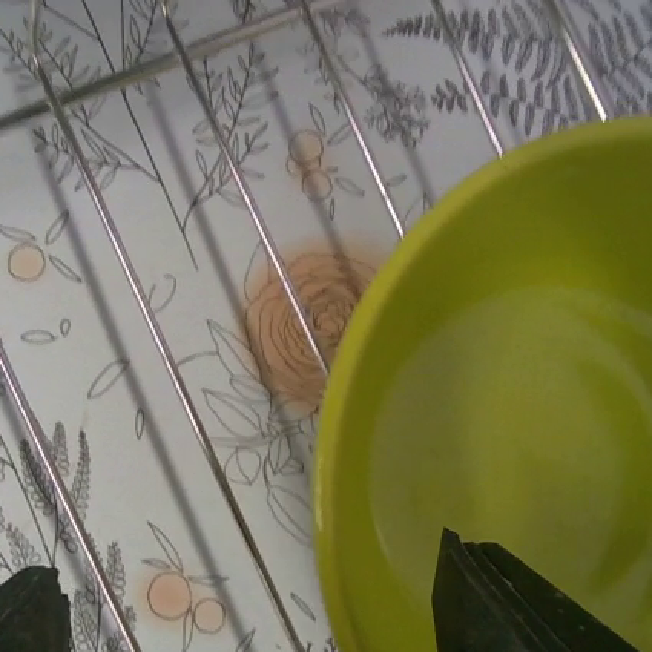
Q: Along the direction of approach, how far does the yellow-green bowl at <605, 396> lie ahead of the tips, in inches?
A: Approximately 2.3 in.
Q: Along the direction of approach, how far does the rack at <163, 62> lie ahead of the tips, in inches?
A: Approximately 4.5 in.
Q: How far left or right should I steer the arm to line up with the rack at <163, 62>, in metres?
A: That's 0.024 m to the left.
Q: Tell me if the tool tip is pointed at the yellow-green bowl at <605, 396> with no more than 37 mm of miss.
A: no
